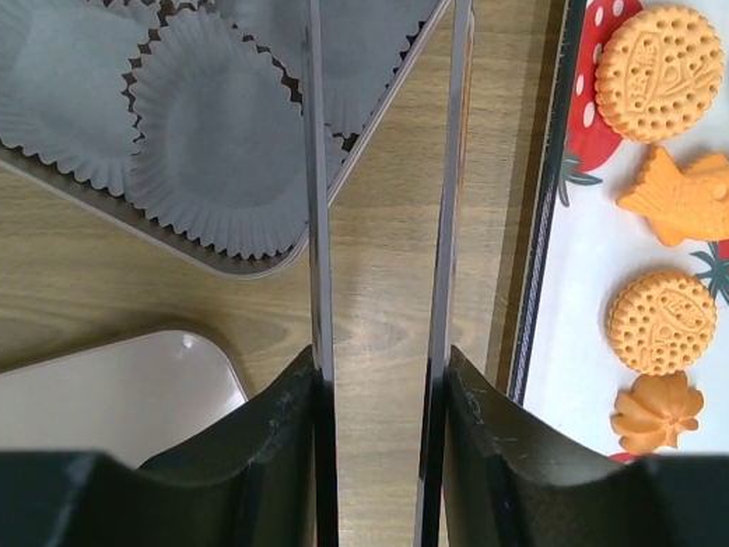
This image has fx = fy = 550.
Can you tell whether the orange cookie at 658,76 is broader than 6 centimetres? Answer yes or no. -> no
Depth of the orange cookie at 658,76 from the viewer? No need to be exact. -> About 20 centimetres from the camera.
